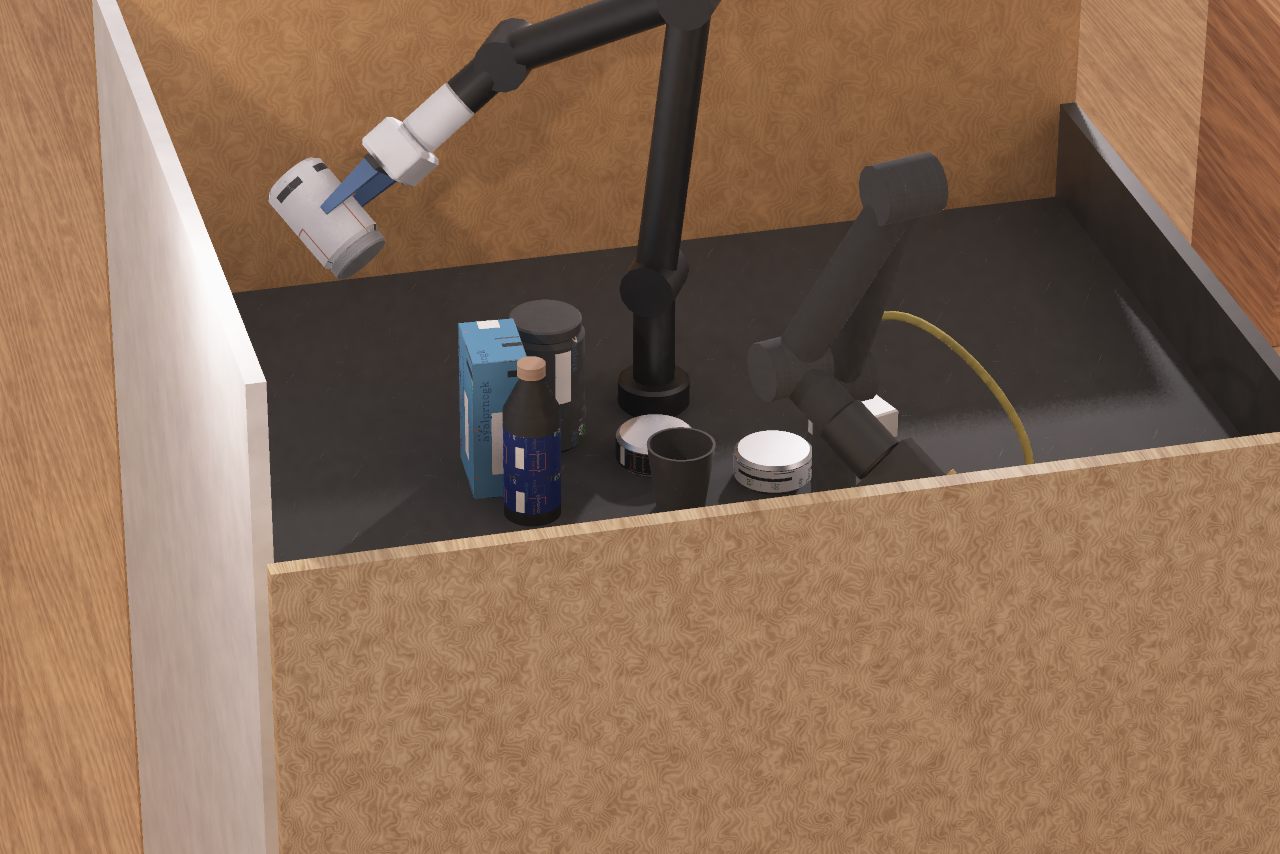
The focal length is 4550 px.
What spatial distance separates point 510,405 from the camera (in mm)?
4730

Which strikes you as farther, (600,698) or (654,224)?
(654,224)

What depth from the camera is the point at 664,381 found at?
16.321ft

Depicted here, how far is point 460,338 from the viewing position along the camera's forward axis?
4820 mm

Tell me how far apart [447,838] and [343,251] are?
2.701ft

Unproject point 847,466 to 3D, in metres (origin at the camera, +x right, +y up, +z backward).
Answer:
(0.216, -0.041, -4.732)

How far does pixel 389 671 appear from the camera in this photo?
14.123 feet

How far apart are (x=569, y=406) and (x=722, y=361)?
0.900ft

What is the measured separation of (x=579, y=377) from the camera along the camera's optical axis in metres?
4.883

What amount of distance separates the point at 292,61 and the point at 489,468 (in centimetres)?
60.1

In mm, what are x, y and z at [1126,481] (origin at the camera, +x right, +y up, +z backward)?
(472, -53, -4418)

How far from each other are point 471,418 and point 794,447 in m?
0.350

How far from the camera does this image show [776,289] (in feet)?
17.218

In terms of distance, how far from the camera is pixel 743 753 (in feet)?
14.623

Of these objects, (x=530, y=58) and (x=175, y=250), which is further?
(x=530, y=58)

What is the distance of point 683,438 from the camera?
189.39 inches

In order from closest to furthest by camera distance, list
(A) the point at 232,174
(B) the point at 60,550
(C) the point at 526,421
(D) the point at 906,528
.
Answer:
(D) the point at 906,528
(C) the point at 526,421
(A) the point at 232,174
(B) the point at 60,550
